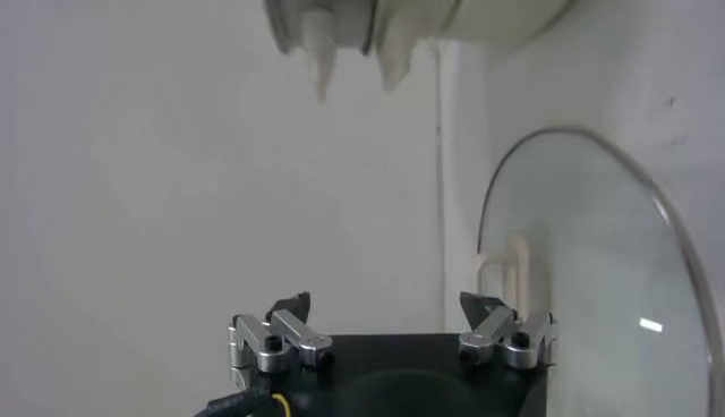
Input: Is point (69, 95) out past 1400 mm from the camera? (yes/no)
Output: No.
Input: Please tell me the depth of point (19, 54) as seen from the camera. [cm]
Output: 55.1 cm.
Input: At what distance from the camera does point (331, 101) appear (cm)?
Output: 59.8 cm.
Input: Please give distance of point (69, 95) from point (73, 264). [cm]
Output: 26.3 cm.
